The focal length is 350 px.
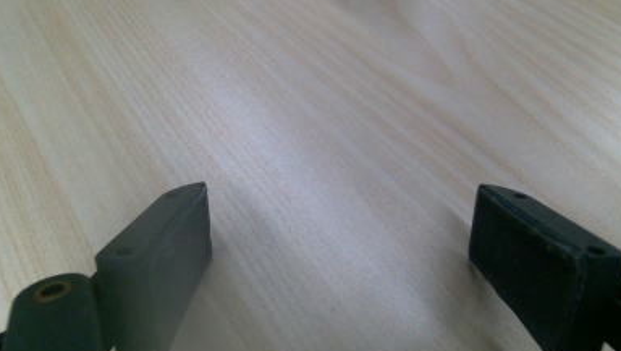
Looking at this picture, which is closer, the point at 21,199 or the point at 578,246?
the point at 578,246

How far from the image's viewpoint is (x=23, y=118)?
0.125m

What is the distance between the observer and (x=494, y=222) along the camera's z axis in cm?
7.8

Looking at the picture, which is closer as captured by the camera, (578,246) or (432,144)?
(578,246)

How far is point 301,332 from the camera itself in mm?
95

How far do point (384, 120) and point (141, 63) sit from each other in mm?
96

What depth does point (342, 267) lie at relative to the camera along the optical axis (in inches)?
4.03

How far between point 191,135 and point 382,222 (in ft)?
0.233

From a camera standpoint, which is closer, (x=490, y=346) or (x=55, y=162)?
(x=490, y=346)

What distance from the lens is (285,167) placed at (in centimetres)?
11.7

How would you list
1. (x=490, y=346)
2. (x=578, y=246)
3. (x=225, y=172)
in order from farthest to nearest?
(x=225, y=172) > (x=490, y=346) > (x=578, y=246)

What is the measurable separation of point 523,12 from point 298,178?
12.4 centimetres

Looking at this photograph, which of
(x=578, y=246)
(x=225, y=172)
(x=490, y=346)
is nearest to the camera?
(x=578, y=246)

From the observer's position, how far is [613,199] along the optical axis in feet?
0.368

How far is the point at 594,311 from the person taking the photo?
60mm

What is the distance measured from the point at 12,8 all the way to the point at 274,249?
15.6cm

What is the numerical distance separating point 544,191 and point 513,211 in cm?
5.2

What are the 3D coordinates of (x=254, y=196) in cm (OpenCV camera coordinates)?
(-1.8, 0.7, 11.2)

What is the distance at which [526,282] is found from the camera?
0.070 m

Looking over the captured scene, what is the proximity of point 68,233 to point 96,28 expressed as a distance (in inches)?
3.49

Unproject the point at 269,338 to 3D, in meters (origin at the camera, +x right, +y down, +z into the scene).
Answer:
(-0.011, 0.044, 0.094)

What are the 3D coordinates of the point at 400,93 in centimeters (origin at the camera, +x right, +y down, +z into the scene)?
(3.3, -3.1, 13.0)

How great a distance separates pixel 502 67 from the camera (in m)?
0.136
